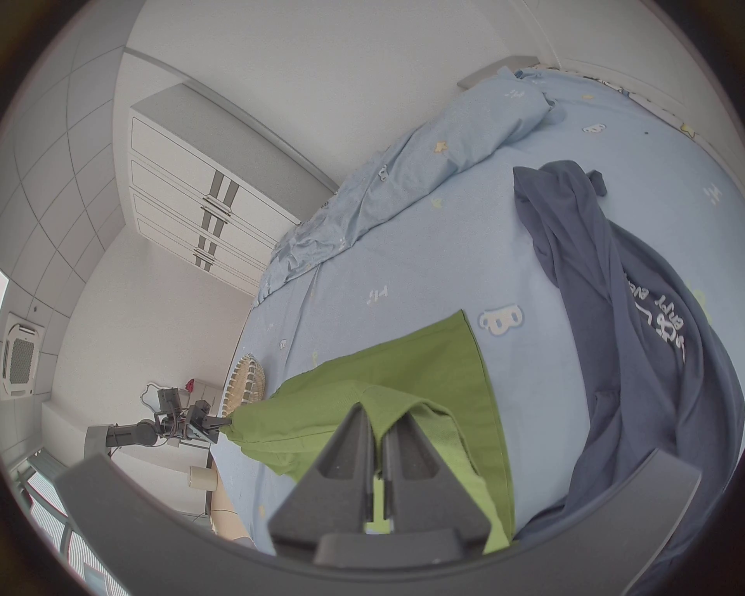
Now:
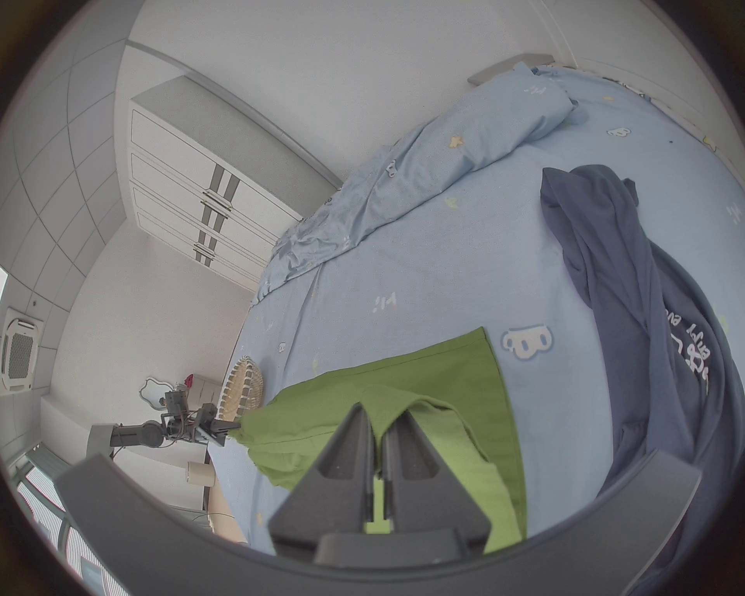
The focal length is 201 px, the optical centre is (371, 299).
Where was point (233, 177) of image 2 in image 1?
[232, 183]
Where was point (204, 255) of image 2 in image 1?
[204, 260]
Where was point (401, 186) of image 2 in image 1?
[392, 189]
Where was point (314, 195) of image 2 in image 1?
[311, 199]
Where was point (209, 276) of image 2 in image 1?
[209, 281]
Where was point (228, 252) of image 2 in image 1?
[228, 256]
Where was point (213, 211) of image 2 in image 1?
[213, 216]
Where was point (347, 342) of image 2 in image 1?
[344, 332]
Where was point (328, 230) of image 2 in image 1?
[325, 232]
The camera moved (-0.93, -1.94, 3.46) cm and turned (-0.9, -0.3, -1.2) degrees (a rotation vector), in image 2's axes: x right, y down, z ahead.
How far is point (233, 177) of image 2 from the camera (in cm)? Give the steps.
Match in image 1: (232, 183)
Lens distortion: too large to triangulate
Depth by eye ≈ 95.5 cm
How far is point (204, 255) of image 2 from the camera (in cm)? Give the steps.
Match in image 1: (204, 260)
Lens distortion: too large to triangulate
Depth by eye ≈ 174.6 cm
